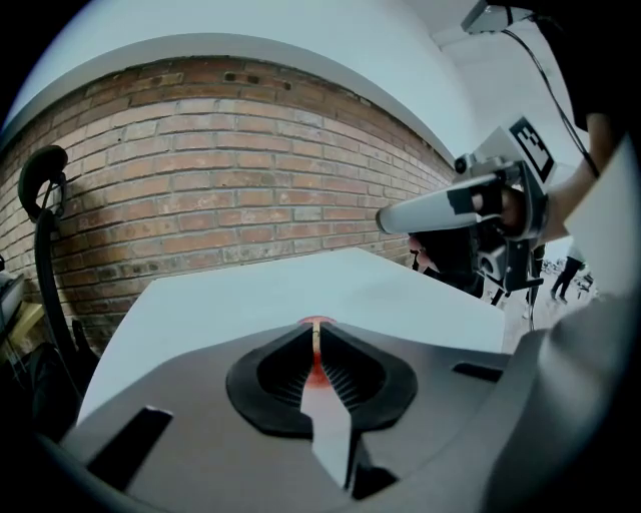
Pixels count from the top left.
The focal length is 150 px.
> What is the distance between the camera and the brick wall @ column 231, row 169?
36.2 centimetres
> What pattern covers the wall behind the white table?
Rows of reddish bricks
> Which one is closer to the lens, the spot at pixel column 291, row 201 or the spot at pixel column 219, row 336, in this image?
the spot at pixel column 219, row 336
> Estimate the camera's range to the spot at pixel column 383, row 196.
70.2 centimetres
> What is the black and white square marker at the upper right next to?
It is next to the hand-held device and the person's arm.
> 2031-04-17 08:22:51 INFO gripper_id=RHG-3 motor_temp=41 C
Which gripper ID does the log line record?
The log line records the gripper ID RHG-3.
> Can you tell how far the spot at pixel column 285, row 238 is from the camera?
51.4 centimetres
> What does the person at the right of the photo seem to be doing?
Holding or operating a hand-held gripper device
